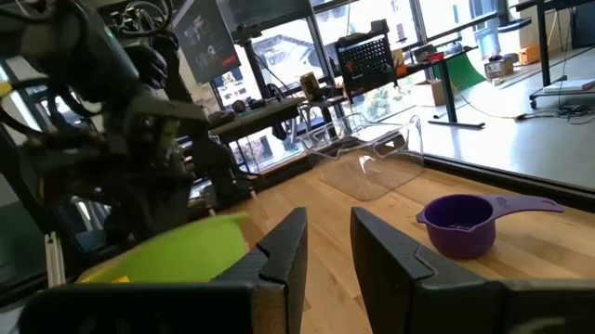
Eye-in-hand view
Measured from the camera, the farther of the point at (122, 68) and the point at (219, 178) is the point at (219, 178).
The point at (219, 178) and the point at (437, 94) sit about 3663 millimetres from each other.
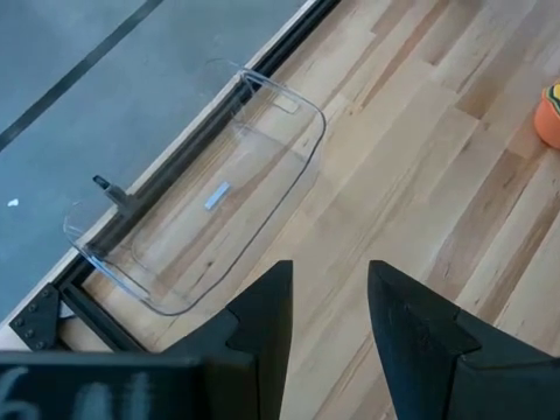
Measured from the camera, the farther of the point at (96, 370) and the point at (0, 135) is the point at (0, 135).
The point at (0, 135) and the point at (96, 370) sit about 2102 millimetres from each other.
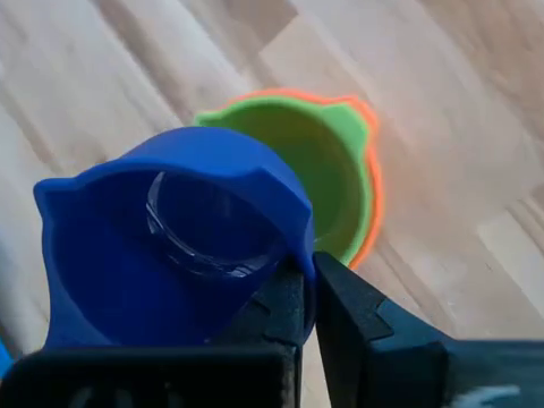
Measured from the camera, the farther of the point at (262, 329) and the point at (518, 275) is the point at (518, 275).
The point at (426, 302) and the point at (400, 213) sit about 48 millimetres from each other.
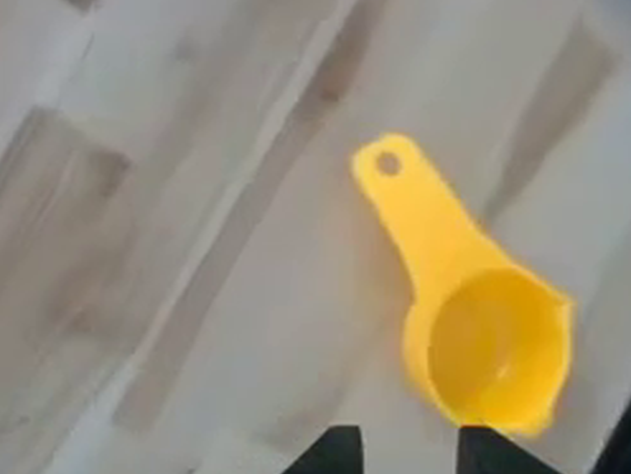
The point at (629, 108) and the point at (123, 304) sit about 263 millimetres from each other.
